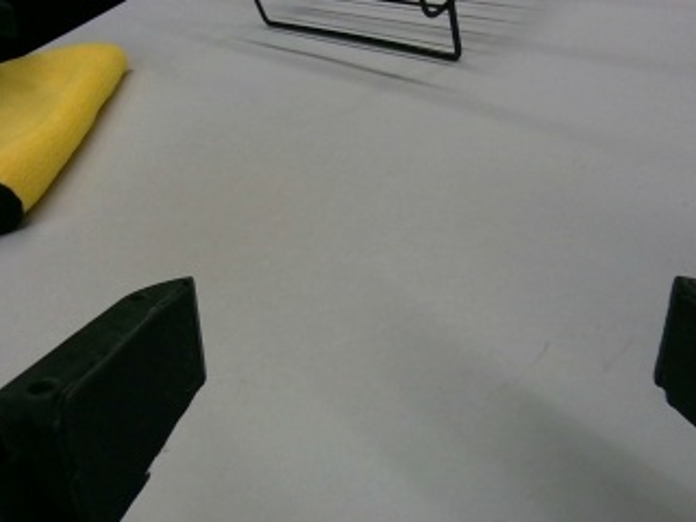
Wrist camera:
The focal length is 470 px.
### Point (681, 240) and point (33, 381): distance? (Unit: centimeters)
My estimate is 18.5cm.

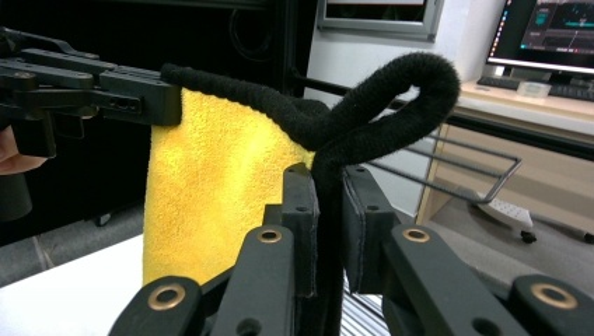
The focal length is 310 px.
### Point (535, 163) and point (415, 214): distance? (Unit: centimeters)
My estimate is 57.9cm.

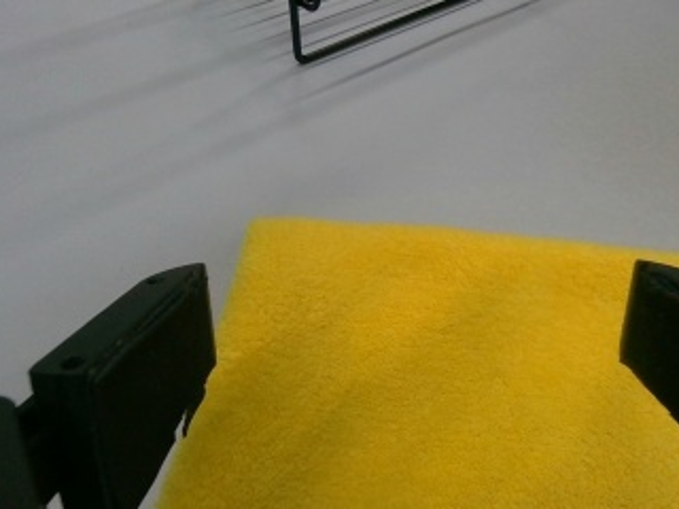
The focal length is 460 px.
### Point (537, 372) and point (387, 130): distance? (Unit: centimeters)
My estimate is 13.2cm.

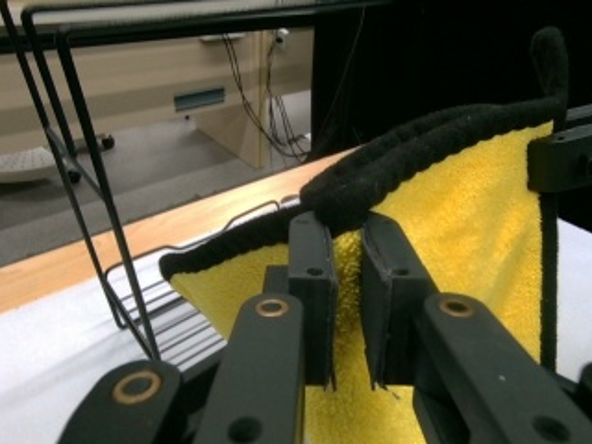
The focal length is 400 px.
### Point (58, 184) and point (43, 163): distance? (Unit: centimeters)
My estimate is 12.7cm.

